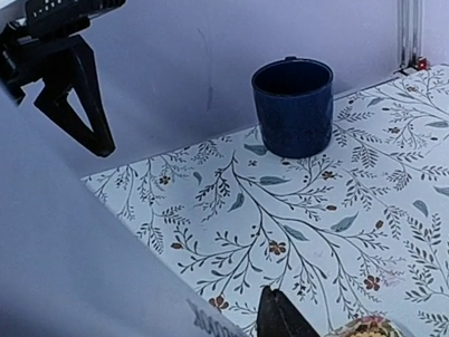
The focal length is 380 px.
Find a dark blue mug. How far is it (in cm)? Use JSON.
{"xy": [293, 107], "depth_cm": 36.8}
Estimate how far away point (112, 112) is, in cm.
51.1
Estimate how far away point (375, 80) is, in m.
0.585
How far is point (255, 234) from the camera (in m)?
0.333
